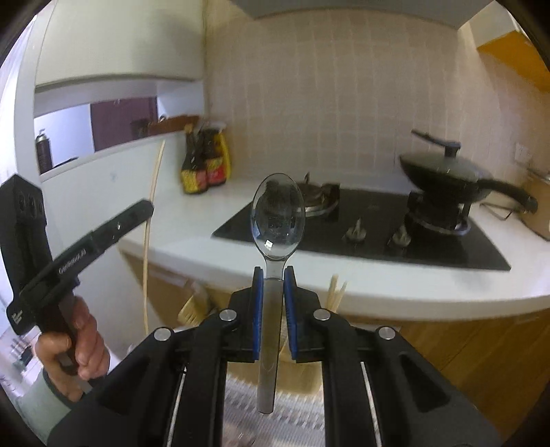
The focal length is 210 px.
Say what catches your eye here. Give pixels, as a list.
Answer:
- spoon (277, 213)

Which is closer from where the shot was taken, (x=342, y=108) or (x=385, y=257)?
(x=385, y=257)

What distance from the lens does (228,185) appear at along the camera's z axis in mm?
853

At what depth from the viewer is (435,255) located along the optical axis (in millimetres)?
333

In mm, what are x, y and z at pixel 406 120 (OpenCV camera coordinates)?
(489, -383, 603)

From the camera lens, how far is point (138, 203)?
159 millimetres

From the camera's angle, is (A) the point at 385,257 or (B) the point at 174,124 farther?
(B) the point at 174,124

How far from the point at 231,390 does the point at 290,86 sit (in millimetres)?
926

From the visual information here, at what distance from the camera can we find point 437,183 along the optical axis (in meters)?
0.37

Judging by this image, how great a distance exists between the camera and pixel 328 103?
68.7 centimetres

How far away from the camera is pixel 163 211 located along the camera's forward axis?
2.121ft

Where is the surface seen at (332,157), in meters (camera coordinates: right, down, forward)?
(0.227, -0.258, 0.776)

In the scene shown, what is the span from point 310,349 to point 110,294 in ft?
2.35

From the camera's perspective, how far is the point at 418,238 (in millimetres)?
391

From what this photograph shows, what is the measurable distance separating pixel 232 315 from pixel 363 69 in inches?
33.63

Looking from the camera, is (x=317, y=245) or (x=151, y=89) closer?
(x=317, y=245)

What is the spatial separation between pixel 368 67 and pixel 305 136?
0.39 meters

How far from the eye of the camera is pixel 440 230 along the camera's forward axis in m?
0.40
